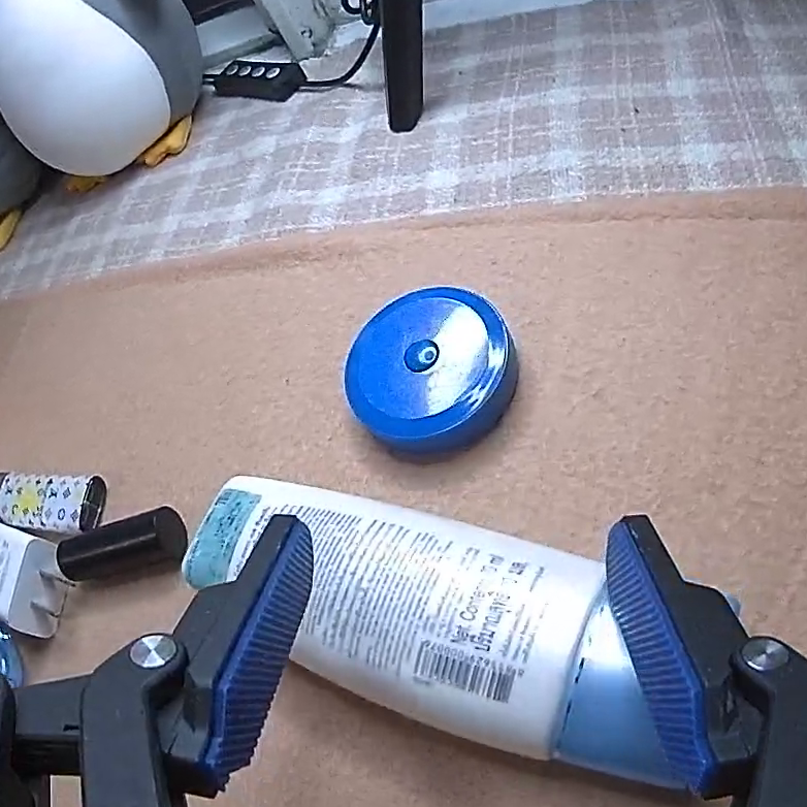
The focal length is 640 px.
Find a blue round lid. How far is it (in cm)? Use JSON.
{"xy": [433, 361], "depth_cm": 17.8}
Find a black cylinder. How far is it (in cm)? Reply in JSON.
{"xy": [147, 539], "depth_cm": 17.7}
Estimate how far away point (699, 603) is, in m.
0.086
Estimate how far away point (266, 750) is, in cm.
14.8
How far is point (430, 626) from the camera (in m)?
0.124
